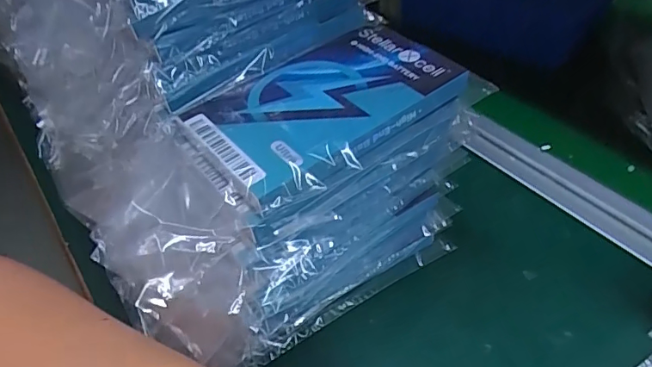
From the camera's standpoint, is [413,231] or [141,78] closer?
[141,78]

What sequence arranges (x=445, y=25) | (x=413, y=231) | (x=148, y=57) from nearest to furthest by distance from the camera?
(x=148, y=57) → (x=413, y=231) → (x=445, y=25)

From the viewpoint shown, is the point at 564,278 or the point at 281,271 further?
the point at 564,278

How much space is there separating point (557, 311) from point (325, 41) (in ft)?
0.689

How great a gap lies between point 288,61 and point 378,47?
50mm

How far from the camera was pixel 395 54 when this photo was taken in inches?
10.67

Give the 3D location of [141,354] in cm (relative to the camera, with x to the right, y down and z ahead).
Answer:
(-8.0, 7.4, 21.7)

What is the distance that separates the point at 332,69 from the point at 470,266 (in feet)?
0.512

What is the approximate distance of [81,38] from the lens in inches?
9.21

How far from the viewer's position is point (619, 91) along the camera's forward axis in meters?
0.428

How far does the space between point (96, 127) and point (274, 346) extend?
154 mm

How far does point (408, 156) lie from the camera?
253 mm

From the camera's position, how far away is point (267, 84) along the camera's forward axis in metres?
0.260

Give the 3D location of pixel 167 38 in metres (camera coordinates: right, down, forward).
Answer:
(-0.076, -0.069, 0.238)

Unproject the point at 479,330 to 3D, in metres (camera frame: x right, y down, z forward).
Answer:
(0.090, 0.086, 0.292)

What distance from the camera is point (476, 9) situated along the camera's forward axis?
20.47 inches

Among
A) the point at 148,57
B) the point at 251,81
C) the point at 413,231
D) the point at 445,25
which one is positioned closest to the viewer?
the point at 148,57

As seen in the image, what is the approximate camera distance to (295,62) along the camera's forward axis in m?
0.271

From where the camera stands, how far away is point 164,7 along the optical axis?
0.731 feet

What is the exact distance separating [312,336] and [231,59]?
0.544 feet

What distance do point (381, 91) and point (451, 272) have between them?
136 millimetres

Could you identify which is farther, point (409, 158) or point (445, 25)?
point (445, 25)

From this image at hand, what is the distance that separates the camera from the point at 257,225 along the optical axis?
0.216 metres
